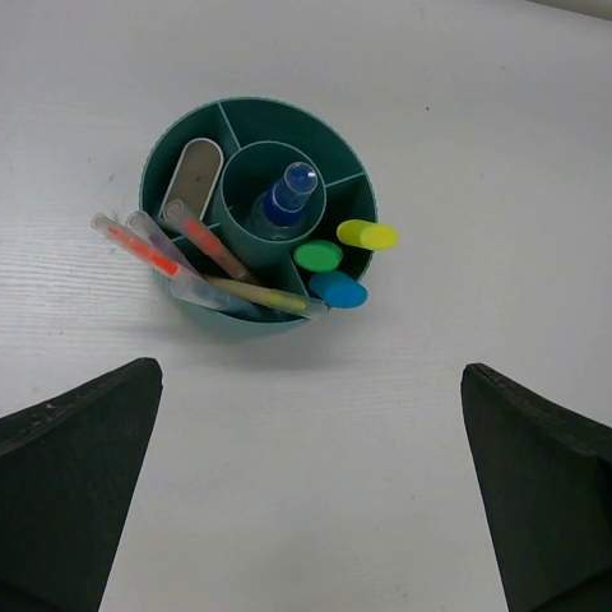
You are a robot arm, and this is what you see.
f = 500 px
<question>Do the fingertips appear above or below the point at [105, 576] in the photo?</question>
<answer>above</answer>
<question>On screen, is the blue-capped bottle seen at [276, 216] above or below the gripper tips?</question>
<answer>above</answer>
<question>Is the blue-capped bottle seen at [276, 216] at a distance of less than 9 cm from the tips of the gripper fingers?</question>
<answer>no</answer>
